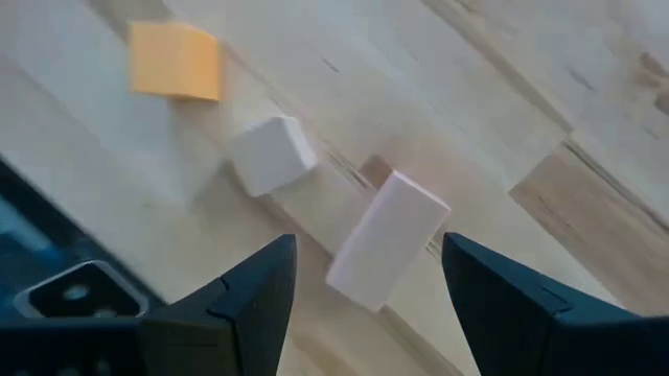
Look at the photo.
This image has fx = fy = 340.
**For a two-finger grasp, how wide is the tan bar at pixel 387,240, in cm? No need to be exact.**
3

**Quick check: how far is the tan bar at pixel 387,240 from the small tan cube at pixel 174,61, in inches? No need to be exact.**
5

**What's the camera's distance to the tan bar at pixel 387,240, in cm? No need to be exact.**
16

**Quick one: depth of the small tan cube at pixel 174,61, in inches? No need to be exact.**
6

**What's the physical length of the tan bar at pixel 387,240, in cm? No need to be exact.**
7

